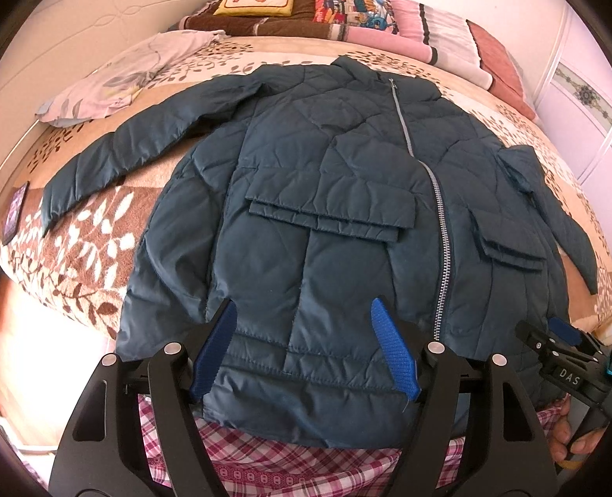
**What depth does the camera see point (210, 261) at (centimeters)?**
17.6

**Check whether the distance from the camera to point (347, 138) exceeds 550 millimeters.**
nope

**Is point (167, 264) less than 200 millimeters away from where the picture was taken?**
yep

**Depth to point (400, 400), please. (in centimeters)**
14.1

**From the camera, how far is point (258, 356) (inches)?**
5.8

